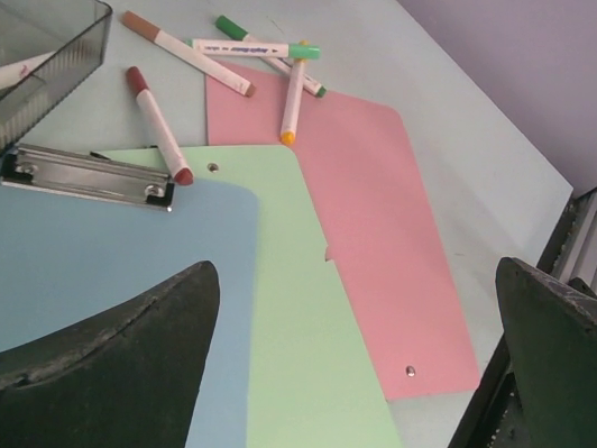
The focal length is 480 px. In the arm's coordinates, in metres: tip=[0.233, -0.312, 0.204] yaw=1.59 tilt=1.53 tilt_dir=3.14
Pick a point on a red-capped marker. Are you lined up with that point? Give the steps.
Red-capped marker: pixel (177, 164)
Where the gripper would land if lowered straight down: (195, 409)
Offset right in the picture ≈ -0.048 m
Offset up in the picture ≈ 0.148 m
Picture right, in the arm's axes = (cos(yaw), sin(yaw)) = (cos(1.59), sin(1.59)) = (-0.019, 1.000)
Picture up, in the arm's axes = (-sin(yaw), cos(yaw)) = (-1.000, -0.019)
Move = offset right × picture right + offset up × picture up = -0.048 × (-0.019, 1.000) + 0.148 × (-1.000, -0.019) = (-0.147, -0.051) m
Goal = tip + move = (0.233, -0.312) + (-0.147, -0.051) = (0.086, -0.363) m
Length of the move = √((-0.147)² + (-0.051)²) = 0.156 m
Lined up (within 0.02 m)? 0.156 ≥ 0.02, so no
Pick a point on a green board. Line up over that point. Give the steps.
Green board: pixel (320, 427)
Where the gripper would land if lowered straight down: (195, 409)
Offset right in the picture ≈ 0.081 m
Offset up in the picture ≈ -0.001 m
Picture right, in the arm's axes = (cos(yaw), sin(yaw)) = (cos(1.59), sin(1.59)) = (-0.019, 1.000)
Picture up, in the arm's axes = (-sin(yaw), cos(yaw)) = (-1.000, -0.019)
Move = offset right × picture right + offset up × picture up = 0.081 × (-0.019, 1.000) + (-0.001) × (-1.000, -0.019) = (-0.001, 0.081) m
Goal = tip + move = (0.233, -0.312) + (-0.001, 0.081) = (0.232, -0.231) m
Length of the move = √((-0.001)² + 0.081²) = 0.081 m
Already lined up (within 0.02 m)? 0.081 ≥ 0.02, so no
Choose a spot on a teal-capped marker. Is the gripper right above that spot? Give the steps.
Teal-capped marker: pixel (227, 26)
Where the gripper would land if lowered straight down: (195, 409)
Offset right in the picture ≈ -0.040 m, ignoring height (the point only appears right of the landing spot because of the viewpoint)
Offset up in the picture ≈ 0.341 m
Picture right, in the arm's axes = (cos(yaw), sin(yaw)) = (cos(1.59), sin(1.59)) = (-0.019, 1.000)
Picture up, in the arm's axes = (-sin(yaw), cos(yaw)) = (-1.000, -0.019)
Move = offset right × picture right + offset up × picture up = -0.040 × (-0.019, 1.000) + 0.341 × (-1.000, -0.019) = (-0.340, -0.046) m
Goal = tip + move = (0.233, -0.312) + (-0.340, -0.046) = (-0.107, -0.358) m
Length of the move = √((-0.340)² + (-0.046)²) = 0.343 m
Lined up (within 0.02 m)? 0.343 ≥ 0.02, so no
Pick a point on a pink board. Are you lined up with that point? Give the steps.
Pink board: pixel (352, 146)
Where the gripper would land if lowered straight down: (195, 409)
Offset right in the picture ≈ 0.103 m
Offset up in the picture ≈ 0.260 m
Picture right, in the arm's axes = (cos(yaw), sin(yaw)) = (cos(1.59), sin(1.59)) = (-0.019, 1.000)
Picture up, in the arm's axes = (-sin(yaw), cos(yaw)) = (-1.000, -0.019)
Move = offset right × picture right + offset up × picture up = 0.103 × (-0.019, 1.000) + 0.260 × (-1.000, -0.019) = (-0.262, 0.098) m
Goal = tip + move = (0.233, -0.312) + (-0.262, 0.098) = (-0.029, -0.214) m
Length of the move = √((-0.262)² + 0.098²) = 0.280 m
Lined up (within 0.02 m)? 0.280 ≥ 0.02, so no
